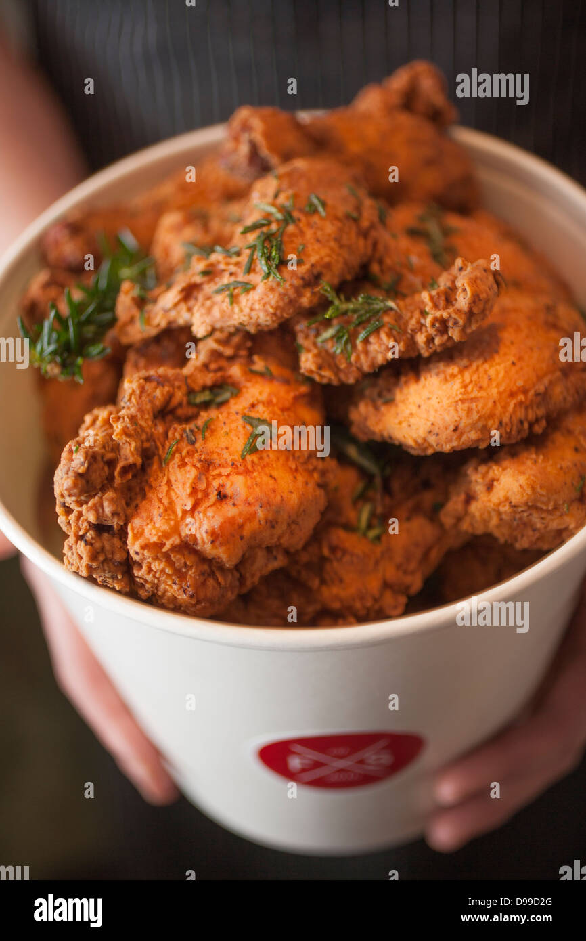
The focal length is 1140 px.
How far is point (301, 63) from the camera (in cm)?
65.1
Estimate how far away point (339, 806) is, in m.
0.483
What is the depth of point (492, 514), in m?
0.397
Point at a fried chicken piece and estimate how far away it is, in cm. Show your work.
Pixel: (192, 480)
Opposite edges: (94, 578), (296, 378)
Apparent size = sqrt((296 - 94)**2 + (578 - 378)**2) = 284 px
Real size ~ 9.5 cm
Distance = focal length * real size / apparent size = 1140 * 9.5 / 284 = 38.1 cm
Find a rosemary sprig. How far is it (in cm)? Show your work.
Pixel: (87, 313)
Opposite edges: (40, 371), (139, 246)
Apparent size = sqrt((139 - 40)**2 + (371 - 246)**2) = 159 px
Real size ~ 6.2 cm
Distance = focal length * real size / apparent size = 1140 * 6.2 / 159 = 44.5 cm
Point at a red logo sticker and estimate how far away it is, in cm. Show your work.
Pixel: (342, 759)
Opposite edges: (262, 762), (421, 749)
Apparent size = sqrt((421 - 262)**2 + (762 - 749)**2) = 160 px
Real size ~ 6.2 cm
Distance = focal length * real size / apparent size = 1140 * 6.2 / 160 = 44.2 cm
